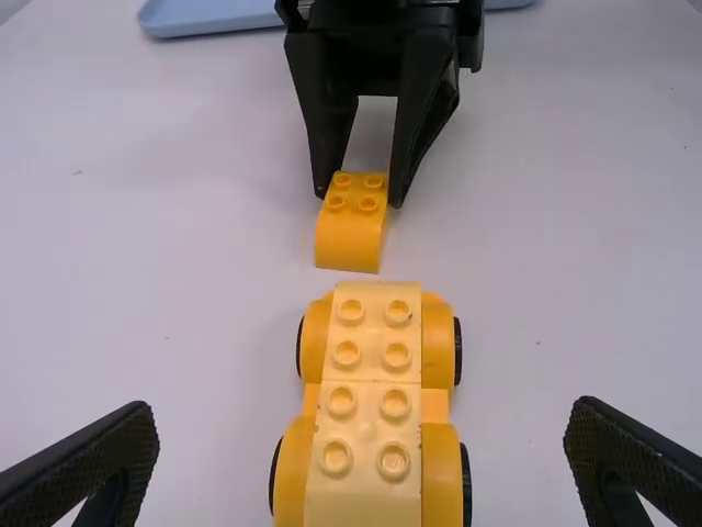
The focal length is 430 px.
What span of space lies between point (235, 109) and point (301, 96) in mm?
126

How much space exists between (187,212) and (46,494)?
0.204 m

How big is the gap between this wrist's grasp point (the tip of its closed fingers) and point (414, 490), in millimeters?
35

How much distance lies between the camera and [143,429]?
9.0cm

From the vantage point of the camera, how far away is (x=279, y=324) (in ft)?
0.643

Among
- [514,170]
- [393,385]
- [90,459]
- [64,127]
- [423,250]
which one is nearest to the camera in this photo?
[90,459]

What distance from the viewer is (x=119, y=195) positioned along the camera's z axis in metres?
0.263

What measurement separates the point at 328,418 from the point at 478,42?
0.664ft

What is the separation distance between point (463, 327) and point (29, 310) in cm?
21.4

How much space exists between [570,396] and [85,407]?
0.198m

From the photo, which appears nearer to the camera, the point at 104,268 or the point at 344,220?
the point at 344,220

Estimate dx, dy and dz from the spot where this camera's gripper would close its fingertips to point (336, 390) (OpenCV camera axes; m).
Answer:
(-0.008, 0.003, 0.037)

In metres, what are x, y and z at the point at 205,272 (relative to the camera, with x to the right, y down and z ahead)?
(-0.079, 0.003, 0.219)

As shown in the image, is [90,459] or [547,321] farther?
[547,321]

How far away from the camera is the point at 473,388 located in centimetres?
17.0

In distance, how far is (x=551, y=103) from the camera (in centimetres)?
28.6

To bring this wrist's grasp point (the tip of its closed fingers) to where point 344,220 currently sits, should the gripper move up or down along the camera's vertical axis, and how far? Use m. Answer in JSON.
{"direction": "up", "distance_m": 0.057}

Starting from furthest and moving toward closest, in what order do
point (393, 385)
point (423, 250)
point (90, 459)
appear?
point (423, 250) → point (393, 385) → point (90, 459)

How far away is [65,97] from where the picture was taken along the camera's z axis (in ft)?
1.141

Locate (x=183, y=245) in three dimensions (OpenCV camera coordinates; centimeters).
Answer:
(-9.6, -1.2, 23.2)

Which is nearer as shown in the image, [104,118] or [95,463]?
[95,463]

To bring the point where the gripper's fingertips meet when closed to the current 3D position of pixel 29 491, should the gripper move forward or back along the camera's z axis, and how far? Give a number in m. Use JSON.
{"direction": "back", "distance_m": 0.035}

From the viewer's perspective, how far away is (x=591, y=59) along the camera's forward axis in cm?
31.6

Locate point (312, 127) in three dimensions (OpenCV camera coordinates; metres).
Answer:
(-0.024, -0.070, 0.213)

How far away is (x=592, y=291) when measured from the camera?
0.632ft

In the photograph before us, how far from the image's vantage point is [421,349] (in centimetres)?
14.7

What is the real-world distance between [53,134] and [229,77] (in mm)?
137
